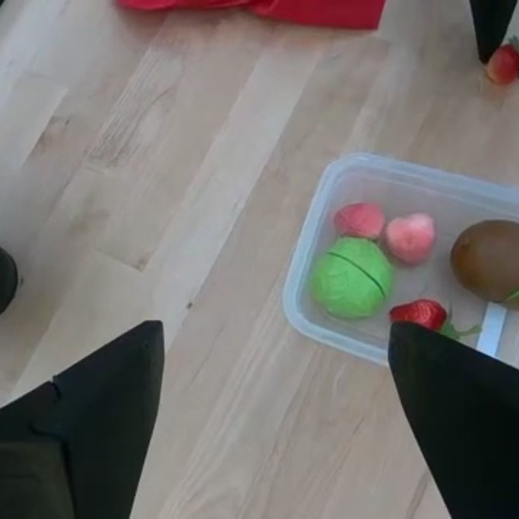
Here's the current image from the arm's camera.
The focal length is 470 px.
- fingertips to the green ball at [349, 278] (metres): 0.190
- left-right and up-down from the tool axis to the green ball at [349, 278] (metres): 0.059 right, 0.052 down
